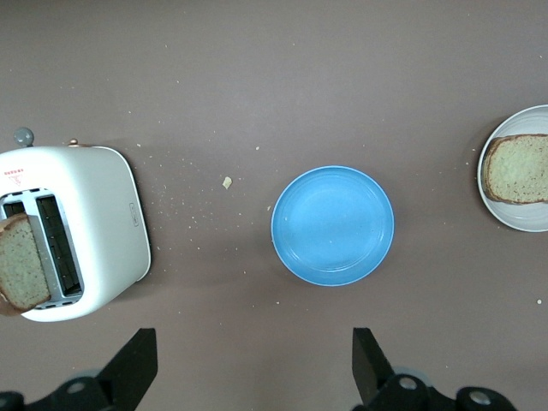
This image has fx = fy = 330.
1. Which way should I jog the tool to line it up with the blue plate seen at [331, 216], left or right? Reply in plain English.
Confirmed: right.
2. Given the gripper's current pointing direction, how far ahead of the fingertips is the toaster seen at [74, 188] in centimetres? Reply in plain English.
About 23.9 cm along the axis.
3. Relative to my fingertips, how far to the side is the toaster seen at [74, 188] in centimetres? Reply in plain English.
Something like 23.3 cm left.
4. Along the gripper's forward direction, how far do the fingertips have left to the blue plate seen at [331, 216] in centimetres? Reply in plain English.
The blue plate seen at [331, 216]: 38.9 cm.
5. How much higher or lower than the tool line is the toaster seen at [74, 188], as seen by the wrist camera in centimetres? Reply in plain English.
Shift 6.6 cm up to line up.
